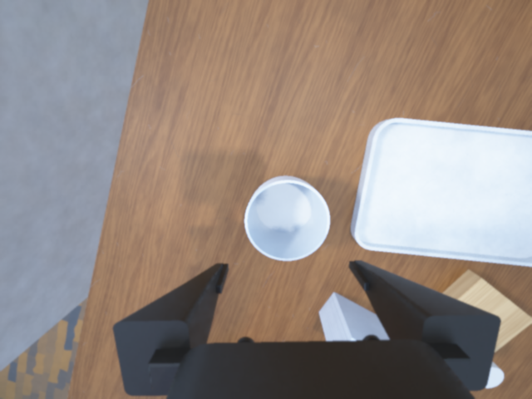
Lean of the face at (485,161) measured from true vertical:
90°
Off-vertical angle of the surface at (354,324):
0°
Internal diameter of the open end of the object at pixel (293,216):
0.067 m
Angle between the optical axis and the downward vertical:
14°
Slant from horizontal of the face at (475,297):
0°
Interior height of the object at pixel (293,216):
0.050 m
